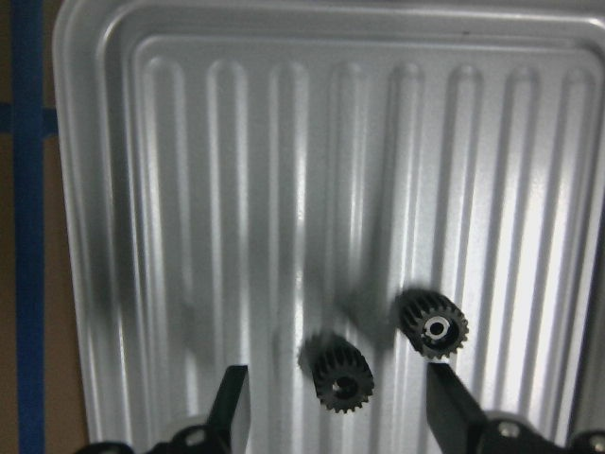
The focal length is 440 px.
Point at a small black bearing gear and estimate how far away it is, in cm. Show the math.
Location: (433, 323)
Endpoints: (400, 325), (467, 321)
Size in pixels = √((467 - 400)² + (325 - 321)²) = 67 px
Real size ≈ 2.4 cm
Depth = focal length · real size / size in pixels = 440 · 2.4 / 67 = 15.8 cm
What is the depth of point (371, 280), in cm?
16.2
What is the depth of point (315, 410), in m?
0.172
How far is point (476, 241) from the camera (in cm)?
16.2
